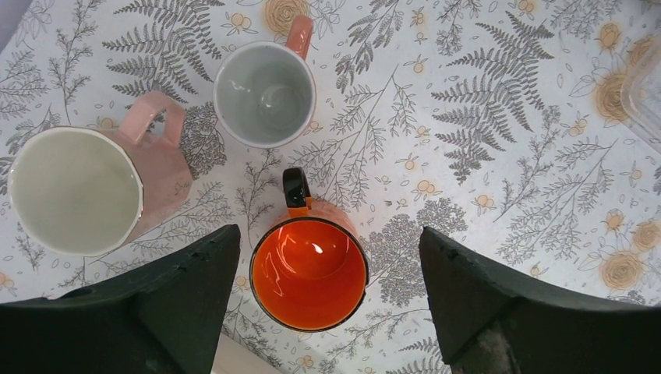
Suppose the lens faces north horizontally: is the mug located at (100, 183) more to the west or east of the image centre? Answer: West
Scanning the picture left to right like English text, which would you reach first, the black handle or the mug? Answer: The mug
